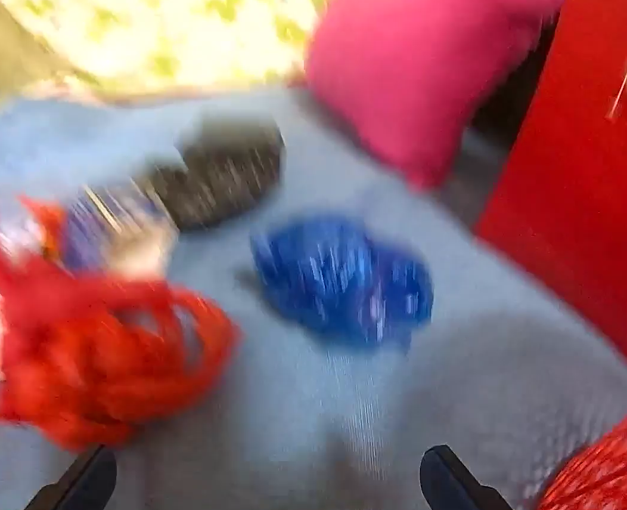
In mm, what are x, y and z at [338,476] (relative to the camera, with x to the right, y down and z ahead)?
(15, 101, 148)

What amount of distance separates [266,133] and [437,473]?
0.274 m

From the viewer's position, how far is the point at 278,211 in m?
0.303

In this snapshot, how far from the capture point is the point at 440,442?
163mm

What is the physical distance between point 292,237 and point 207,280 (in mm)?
73

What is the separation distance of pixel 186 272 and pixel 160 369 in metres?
0.098

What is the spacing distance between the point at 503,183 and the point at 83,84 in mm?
724

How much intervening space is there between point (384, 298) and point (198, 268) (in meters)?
0.130

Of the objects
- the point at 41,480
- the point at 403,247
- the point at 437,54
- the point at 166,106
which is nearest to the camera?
the point at 41,480

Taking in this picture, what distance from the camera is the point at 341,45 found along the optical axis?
0.435 m

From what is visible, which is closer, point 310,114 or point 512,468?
point 512,468

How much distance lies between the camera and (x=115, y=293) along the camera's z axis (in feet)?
0.525

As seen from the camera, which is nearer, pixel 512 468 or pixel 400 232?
pixel 512 468

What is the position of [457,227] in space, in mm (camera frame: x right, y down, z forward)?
(127, -29, 307)

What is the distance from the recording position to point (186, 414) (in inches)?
6.52

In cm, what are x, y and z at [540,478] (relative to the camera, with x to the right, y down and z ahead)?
(13.1, 11.0, 14.5)

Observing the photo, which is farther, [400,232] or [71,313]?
[400,232]

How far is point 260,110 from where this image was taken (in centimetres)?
53.8

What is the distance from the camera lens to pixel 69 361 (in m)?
0.133

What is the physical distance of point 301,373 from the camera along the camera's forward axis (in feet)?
0.625

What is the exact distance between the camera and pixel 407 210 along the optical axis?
12.56 inches

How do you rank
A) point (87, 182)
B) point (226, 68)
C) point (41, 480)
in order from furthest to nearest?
point (226, 68)
point (87, 182)
point (41, 480)

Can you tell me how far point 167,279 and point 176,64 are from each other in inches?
25.18
